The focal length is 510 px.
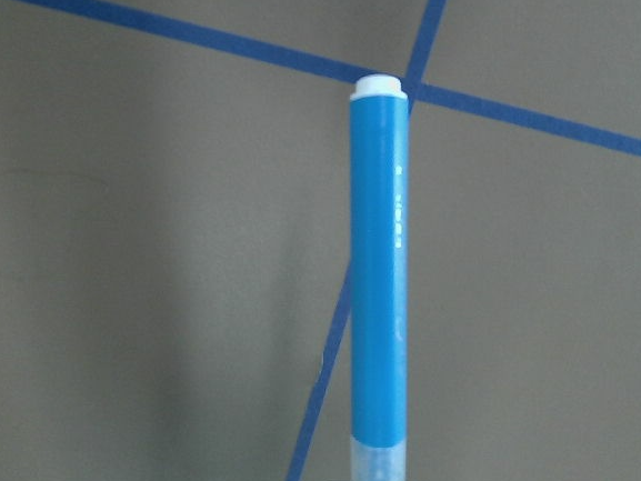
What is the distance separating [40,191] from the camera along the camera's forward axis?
295 mm

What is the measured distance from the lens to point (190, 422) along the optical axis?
36.1cm

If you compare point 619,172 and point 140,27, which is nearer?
point 140,27

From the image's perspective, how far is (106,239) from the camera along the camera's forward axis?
308 millimetres

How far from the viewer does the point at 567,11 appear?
0.922 ft

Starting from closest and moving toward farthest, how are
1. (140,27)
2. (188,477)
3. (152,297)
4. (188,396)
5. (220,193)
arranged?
(140,27)
(220,193)
(152,297)
(188,396)
(188,477)

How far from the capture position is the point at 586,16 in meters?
0.28

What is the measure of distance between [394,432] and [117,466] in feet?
1.00

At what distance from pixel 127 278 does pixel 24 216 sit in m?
0.07

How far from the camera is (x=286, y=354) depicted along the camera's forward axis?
34.8 centimetres

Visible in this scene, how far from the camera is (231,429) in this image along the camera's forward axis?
0.37 metres

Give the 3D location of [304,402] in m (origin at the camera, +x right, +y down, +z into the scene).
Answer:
(-0.011, 0.115, 0.363)

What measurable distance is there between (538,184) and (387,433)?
0.23 m

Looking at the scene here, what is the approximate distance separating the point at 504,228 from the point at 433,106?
0.307 feet

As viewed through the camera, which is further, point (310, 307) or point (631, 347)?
point (631, 347)

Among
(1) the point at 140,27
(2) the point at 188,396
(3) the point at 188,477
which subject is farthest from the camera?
(3) the point at 188,477

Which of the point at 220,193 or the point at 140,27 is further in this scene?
the point at 220,193

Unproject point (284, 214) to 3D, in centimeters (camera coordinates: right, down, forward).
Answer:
(-2.2, -1.6, 31.1)

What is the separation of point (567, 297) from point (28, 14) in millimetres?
364

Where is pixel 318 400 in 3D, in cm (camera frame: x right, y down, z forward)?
(-0.2, 11.3, 36.4)

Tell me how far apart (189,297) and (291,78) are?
0.488ft

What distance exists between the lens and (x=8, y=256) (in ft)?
1.01

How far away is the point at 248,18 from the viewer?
0.27 metres
